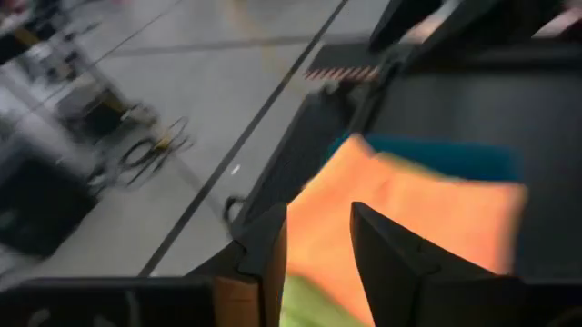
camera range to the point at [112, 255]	1.51m
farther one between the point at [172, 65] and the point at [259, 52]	the point at [172, 65]
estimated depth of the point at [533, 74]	0.39m
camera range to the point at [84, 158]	2.08m
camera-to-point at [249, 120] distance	1.86m
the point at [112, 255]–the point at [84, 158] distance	0.95m
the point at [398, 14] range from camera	0.21m
